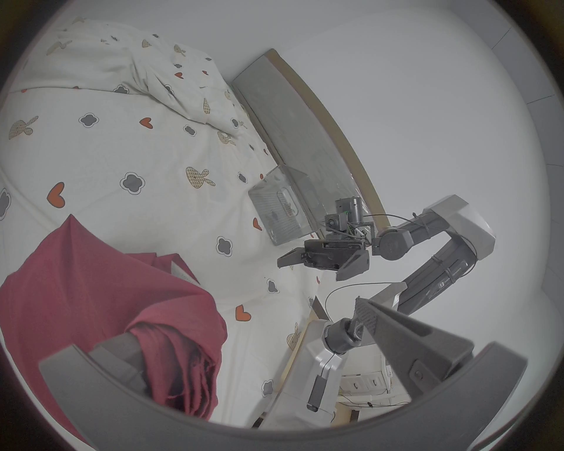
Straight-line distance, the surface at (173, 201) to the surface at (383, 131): 112.8 centimeters.
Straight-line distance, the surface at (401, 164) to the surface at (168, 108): 117.8 centimeters.
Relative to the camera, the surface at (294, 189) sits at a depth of 42.8 centimeters.
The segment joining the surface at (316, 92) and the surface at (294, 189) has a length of 92.4 centimeters.
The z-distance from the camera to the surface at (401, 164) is 76.2 centimeters.
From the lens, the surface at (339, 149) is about 78.2 centimeters away.
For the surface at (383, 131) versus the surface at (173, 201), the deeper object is the surface at (383, 131).
